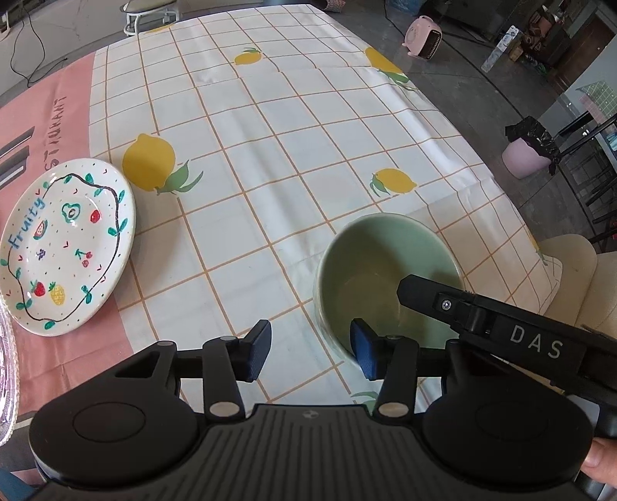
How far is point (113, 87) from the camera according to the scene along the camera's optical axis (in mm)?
222

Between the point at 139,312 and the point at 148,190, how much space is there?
0.093 meters

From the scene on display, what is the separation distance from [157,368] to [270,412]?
3.9 cm

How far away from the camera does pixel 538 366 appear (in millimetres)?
69

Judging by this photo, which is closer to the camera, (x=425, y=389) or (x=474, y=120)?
(x=425, y=389)

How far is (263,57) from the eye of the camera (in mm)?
281

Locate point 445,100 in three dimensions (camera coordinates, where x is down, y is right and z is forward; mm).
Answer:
(-718, 617, 1066)

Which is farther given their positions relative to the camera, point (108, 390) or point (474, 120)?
point (474, 120)

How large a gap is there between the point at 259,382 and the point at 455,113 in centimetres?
132.3

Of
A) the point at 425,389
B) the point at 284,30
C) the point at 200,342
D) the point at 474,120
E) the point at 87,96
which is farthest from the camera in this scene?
the point at 474,120

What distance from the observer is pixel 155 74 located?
0.783ft

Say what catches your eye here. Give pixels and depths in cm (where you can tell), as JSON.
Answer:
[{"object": "pale green bowl", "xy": [370, 265], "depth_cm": 18.4}, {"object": "beige chair", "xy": [579, 278]}, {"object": "white fruit-painted plate", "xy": [65, 251], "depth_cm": 15.5}]

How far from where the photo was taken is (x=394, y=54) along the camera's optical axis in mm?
1135

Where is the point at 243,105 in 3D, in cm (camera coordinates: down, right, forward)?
(-14.5, -6.4, 24.3)

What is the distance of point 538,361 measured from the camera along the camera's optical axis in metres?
0.070

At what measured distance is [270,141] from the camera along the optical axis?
9.22 inches

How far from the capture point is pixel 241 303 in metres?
0.182

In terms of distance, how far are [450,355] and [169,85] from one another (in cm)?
32.6
